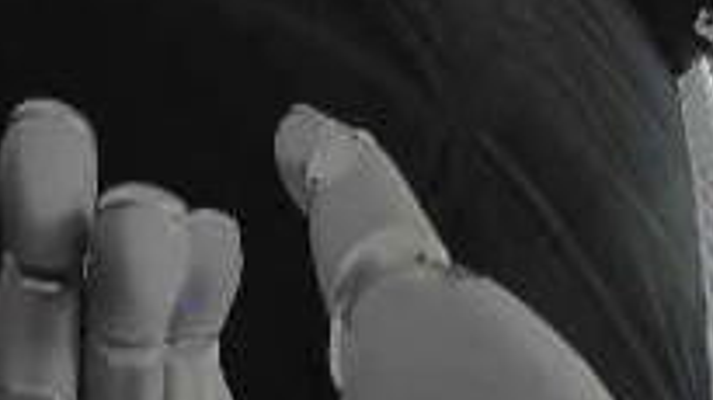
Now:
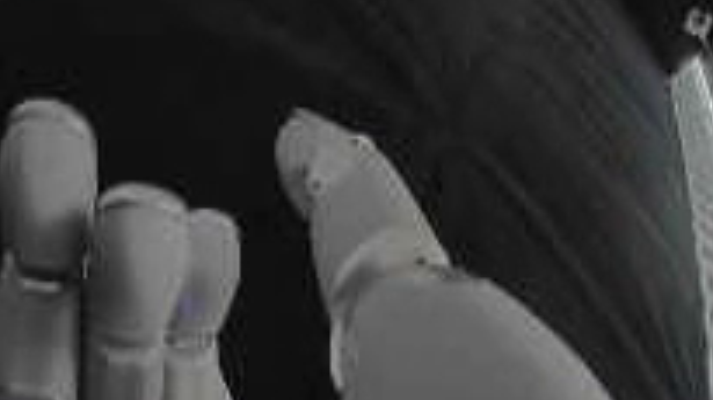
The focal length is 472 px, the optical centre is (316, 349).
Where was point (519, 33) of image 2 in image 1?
[526, 24]
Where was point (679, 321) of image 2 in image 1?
[682, 321]
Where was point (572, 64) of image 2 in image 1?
[578, 58]
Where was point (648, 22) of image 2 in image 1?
[656, 20]
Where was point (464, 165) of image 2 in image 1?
[468, 153]
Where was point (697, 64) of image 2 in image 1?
[704, 64]
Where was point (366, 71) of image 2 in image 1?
[371, 55]
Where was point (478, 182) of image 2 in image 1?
[482, 171]
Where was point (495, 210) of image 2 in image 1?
[499, 200]
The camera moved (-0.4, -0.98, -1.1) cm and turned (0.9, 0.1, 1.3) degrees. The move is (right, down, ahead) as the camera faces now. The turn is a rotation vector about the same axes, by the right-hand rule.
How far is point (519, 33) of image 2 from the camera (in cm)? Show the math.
Same point in image 1: (526, 24)
Lens distortion: too large to triangulate
Estimated depth ≈ 136.2 cm
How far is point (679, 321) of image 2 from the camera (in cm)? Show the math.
Same point in image 1: (682, 321)
Lens distortion: too large to triangulate
Estimated depth ≈ 163.2 cm
